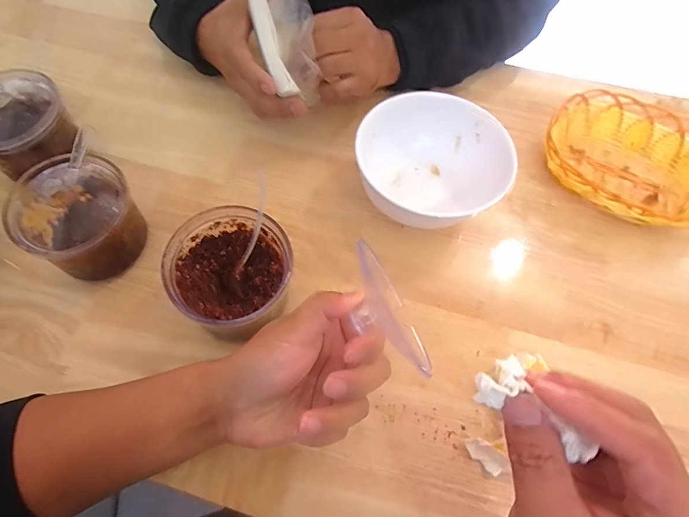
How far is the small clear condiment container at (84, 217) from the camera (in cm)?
37.6
